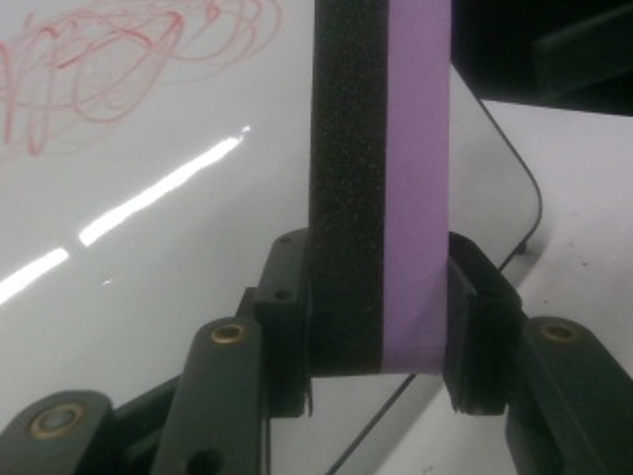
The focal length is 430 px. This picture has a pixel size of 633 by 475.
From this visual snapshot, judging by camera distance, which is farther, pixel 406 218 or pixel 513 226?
pixel 513 226

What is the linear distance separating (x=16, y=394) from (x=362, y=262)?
5.75 inches

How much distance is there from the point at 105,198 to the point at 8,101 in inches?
2.11

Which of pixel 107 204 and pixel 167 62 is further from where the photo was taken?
pixel 167 62

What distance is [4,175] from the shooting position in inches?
6.65

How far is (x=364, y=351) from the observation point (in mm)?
78

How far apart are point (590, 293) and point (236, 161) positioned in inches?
9.22

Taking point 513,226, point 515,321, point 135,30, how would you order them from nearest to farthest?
point 515,321 → point 135,30 → point 513,226

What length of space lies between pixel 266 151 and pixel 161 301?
0.088 m

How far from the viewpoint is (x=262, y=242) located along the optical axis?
0.204 m

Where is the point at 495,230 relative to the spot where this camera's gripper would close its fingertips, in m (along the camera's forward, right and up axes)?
(0.157, 0.101, 0.012)

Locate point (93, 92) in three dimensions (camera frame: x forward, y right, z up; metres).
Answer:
(0.190, -0.098, 0.064)

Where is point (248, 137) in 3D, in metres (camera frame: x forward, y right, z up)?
(0.215, -0.034, 0.050)

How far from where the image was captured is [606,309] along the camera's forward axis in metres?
0.257

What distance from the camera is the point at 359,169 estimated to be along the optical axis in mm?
79

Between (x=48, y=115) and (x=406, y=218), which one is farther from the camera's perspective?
(x=48, y=115)

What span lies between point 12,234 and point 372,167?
0.153 m

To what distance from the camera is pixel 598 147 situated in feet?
1.289

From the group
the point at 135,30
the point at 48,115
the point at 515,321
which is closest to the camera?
the point at 515,321

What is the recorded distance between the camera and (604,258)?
0.289 meters

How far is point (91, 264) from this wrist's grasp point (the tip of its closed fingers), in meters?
0.119

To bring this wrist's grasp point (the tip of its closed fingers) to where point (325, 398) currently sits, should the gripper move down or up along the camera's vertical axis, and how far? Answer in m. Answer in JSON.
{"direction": "down", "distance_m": 0.067}

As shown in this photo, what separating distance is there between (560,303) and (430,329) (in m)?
0.233

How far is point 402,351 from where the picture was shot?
0.254ft

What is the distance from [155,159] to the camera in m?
0.194

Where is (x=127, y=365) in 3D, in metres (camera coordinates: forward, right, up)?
(0.169, -0.074, -0.050)

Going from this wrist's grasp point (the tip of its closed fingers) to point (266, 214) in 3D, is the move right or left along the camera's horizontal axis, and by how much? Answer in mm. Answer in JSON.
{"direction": "left", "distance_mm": 37}
